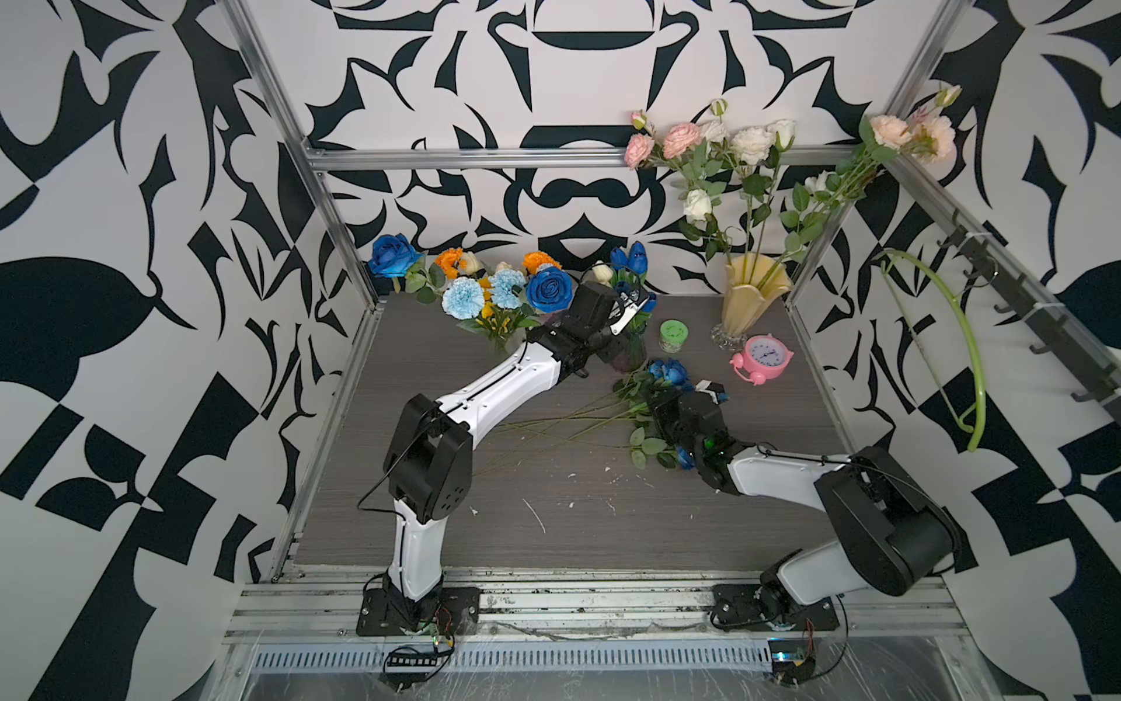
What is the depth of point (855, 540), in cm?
46.6
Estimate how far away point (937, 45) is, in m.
0.786
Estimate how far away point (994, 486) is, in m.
0.708
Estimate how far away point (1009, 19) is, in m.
0.681
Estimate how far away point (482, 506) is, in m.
0.874
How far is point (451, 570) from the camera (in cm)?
80.4
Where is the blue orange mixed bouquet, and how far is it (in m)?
(494, 297), 0.735 m
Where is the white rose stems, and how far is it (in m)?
(755, 149), 0.871 m
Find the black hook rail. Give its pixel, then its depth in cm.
(1055, 336), 56.4 cm
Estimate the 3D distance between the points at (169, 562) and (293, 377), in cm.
38.4
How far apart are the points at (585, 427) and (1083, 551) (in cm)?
75.0
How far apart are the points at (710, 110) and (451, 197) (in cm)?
59.4
